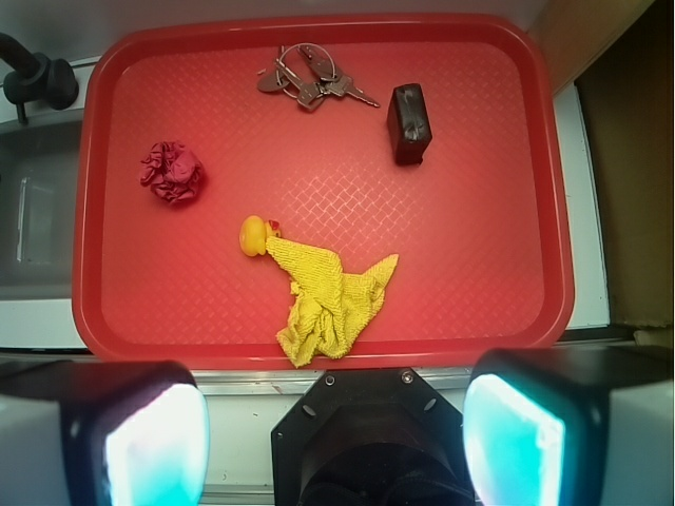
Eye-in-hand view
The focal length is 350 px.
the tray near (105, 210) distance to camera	293 mm
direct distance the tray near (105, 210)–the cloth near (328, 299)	208 mm
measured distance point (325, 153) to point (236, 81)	104 mm
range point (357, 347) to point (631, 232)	243 mm
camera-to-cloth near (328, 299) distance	261 mm
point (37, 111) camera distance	315 mm
